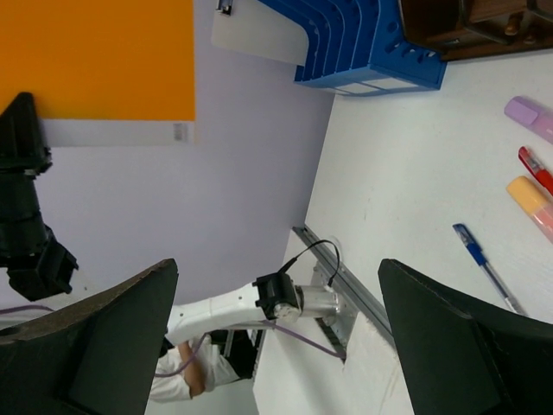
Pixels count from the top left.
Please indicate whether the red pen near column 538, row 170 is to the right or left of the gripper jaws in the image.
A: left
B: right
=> B: right
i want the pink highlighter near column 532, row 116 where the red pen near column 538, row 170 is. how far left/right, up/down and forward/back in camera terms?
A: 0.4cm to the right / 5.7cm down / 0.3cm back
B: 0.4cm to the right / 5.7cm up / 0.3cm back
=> A: 0.4cm to the right / 5.7cm down / 0.3cm back
